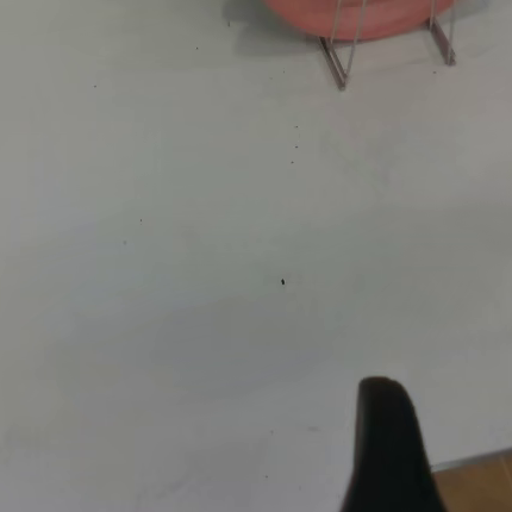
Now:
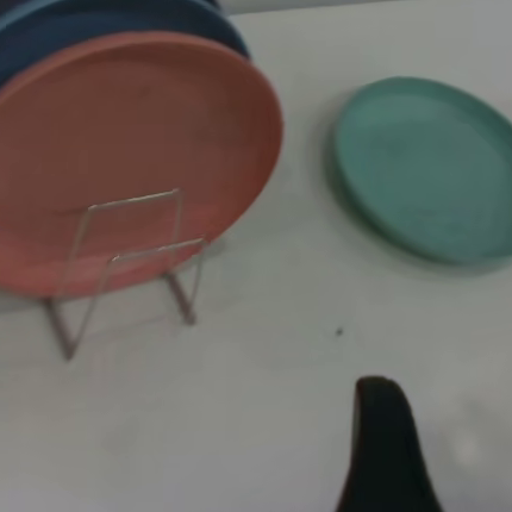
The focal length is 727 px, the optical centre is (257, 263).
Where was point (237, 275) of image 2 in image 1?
[499, 27]
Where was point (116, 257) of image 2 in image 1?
[383, 5]
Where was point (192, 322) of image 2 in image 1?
[451, 62]
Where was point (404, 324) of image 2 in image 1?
out of view
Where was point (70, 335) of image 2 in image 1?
[342, 69]
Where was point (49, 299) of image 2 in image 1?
[326, 42]
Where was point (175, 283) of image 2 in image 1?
[438, 31]
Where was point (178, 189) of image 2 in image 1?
out of view
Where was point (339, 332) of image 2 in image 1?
out of view
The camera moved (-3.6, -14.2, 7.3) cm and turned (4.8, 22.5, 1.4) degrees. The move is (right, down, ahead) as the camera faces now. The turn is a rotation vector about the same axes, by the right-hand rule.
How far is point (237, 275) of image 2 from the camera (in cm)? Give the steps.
Same point in image 1: (499, 27)
Lens distortion: small
Corrected for the turn = (499, 27) rotated by (-4.8, -22.5, -1.4) degrees = (198, 101)
Parallax in y = 101 − 275 = -174 px
Pixels from centre = 101 − 263 = -162 px
Depth = (focal length × move down − pixels from centre × move ahead) / parallax = (727 × (-14.2) − (-162) × 7.3) / (-174) = (-10323.4 − (-1182.6)) / (-174) = -9140.8 / (-174) = 52.5 cm
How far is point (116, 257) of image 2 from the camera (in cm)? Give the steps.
Same point in image 1: (383, 5)
Lens distortion: small
Corrected for the turn = (383, 5) rotated by (-4.8, -22.5, -1.4) degrees = (88, 70)
Parallax in y = 70 − 257 = -187 px
Pixels from centre = 70 − 263 = -193 px
Depth = (focal length × move down − pixels from centre × move ahead) / parallax = (727 × (-14.2) − (-193) × 7.3) / (-187) = (-10323.4 − (-1408.9)) / (-187) = -8914.5 / (-187) = 47.7 cm
